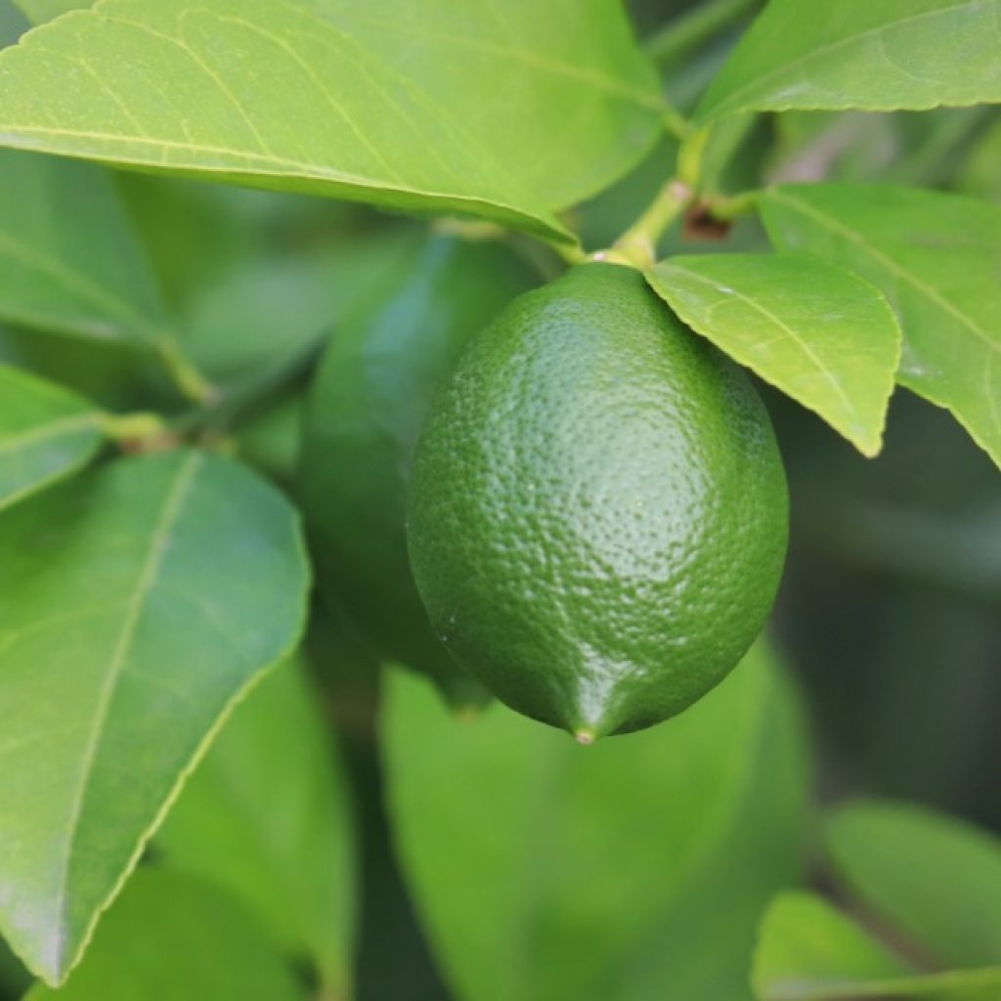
[request] Measure the fruit stem @ (650,227) to the green lime @ (596,507), straight line. (Unit: mm) Digits only.
[reply] 64
[request] depth from camera for the spot at (235,141)
(Unit: mm) Digits only.
[reply] 288
[request] Estimate, in the real 3D scene, the distance from the spot at (168,602) to the sunlit leaf @ (796,329). (Unit: mm) Digits only.
[reply] 110
[request] Verify: the fruit stem @ (650,227) has smaller depth from the camera than the green lime @ (596,507).
[reply] no
